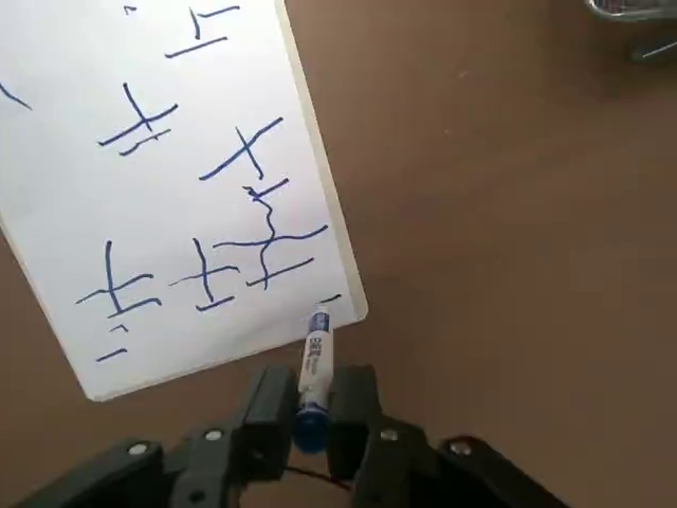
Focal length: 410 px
Looking through the camera, the paper @ [159, 192] is about 280 millimeters away.
Looking through the camera, the point at [595, 60] is about 300 millimeters away.
Looking through the camera, the point at [152, 235] is about 286 millimeters away.
Looking through the camera, the point at [564, 438] is about 378 millimeters away.
Looking through the camera, the point at [531, 35] is about 290 millimeters away.
Looking through the camera, the point at [482, 327] is about 339 millimeters away.
Of the two, the point at [551, 318] and the point at [172, 89], the one nearest the camera is the point at [172, 89].
The paper @ [159, 192] and the point at [172, 89] are 68 millimeters apart.
